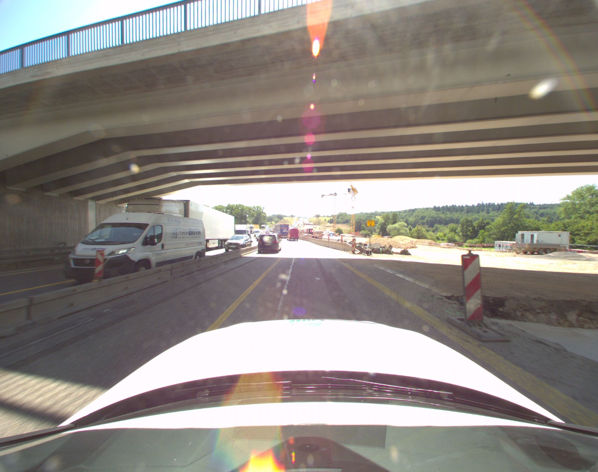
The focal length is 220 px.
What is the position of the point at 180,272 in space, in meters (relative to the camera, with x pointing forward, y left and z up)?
(8.36, 4.60, -1.39)

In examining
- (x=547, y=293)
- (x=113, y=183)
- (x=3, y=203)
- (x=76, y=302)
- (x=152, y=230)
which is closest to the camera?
(x=76, y=302)

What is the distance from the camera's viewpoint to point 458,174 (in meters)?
14.9

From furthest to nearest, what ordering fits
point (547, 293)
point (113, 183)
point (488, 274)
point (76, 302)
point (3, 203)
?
point (113, 183)
point (3, 203)
point (488, 274)
point (547, 293)
point (76, 302)

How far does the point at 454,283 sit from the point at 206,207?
18.7 meters

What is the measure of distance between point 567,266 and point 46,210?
34.8m

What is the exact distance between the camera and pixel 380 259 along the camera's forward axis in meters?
13.7

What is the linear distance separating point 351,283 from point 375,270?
9.44ft

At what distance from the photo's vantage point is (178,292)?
602 centimetres

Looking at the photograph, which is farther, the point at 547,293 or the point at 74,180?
the point at 74,180

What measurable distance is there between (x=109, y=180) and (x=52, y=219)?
18.6 ft

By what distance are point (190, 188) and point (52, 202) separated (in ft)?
29.1

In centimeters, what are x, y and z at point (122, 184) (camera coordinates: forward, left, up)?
(1647, 1333, 368)

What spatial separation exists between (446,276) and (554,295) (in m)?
2.82

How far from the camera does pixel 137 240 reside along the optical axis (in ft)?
25.1

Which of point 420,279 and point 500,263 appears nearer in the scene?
point 420,279

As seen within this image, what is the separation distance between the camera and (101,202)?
1953cm

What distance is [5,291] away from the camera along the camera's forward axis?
6.05 m

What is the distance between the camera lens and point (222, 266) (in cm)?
1099

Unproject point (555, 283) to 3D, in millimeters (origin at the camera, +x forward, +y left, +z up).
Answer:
(8034, -9068, -1734)

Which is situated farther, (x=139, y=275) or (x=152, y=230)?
(x=152, y=230)

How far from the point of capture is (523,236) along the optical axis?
173 feet

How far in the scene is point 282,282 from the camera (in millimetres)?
7223
